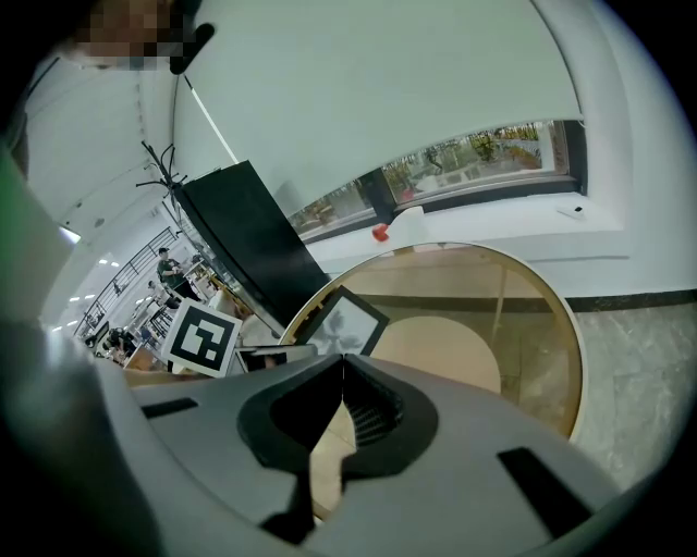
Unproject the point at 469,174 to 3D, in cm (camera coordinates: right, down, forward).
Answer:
(57.7, -48.2, 59.8)

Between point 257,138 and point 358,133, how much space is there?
0.67 m

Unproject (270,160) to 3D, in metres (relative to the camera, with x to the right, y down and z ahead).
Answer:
(-0.459, -0.699, 0.818)

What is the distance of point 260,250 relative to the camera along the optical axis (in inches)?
27.76

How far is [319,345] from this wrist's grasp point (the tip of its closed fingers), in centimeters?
15.8

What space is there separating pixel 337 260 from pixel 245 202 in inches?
20.54

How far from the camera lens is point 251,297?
0.71 m

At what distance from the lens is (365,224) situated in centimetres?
95.3

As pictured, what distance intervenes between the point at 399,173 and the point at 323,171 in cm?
38.8

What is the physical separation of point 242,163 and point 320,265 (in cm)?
68.5

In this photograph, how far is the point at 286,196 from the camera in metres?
0.97

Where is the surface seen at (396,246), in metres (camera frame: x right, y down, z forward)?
(0.197, -0.121, 0.634)

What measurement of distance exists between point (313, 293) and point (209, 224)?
61.3 cm

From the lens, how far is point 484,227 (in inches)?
17.45

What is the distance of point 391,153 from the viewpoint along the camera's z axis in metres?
0.54

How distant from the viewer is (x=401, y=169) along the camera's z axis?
2.432ft

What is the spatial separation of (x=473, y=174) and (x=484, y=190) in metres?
0.15

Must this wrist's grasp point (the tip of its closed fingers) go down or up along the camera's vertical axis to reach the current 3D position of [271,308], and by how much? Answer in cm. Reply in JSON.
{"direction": "down", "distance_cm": 9.8}

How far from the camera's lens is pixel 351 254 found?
0.79 metres

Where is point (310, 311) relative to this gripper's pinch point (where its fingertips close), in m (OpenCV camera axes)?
(-0.105, 0.054, 0.389)

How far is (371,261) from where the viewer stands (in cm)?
52.3

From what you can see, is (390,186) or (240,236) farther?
(390,186)

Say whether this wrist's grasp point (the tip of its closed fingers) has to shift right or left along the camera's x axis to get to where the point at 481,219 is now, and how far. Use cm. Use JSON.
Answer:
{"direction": "right", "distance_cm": 49.1}

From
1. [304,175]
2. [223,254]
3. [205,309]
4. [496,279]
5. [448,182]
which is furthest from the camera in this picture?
[304,175]

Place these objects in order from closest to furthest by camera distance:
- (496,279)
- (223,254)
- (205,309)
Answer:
(205,309)
(496,279)
(223,254)

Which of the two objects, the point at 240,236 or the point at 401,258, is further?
the point at 240,236

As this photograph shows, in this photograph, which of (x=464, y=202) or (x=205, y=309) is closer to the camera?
(x=205, y=309)
